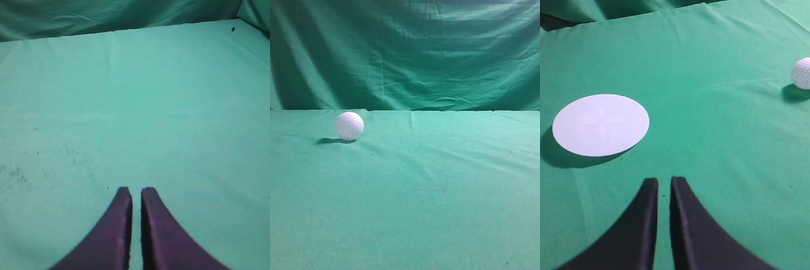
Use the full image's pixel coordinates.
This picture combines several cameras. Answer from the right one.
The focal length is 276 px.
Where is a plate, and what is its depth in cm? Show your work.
Position in the image: (601, 124)
Edges: (552, 128), (649, 122)
Span in pixels = √((649 - 552)² + (128 - 122)²) = 97 px
Actual span ≈ 11.7 cm
Distance = focal length × actual span / span in pixels = 276 × 11.7 / 97 = 33.3 cm
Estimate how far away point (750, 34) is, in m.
0.515
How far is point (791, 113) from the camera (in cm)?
33.3
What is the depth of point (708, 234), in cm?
7.6
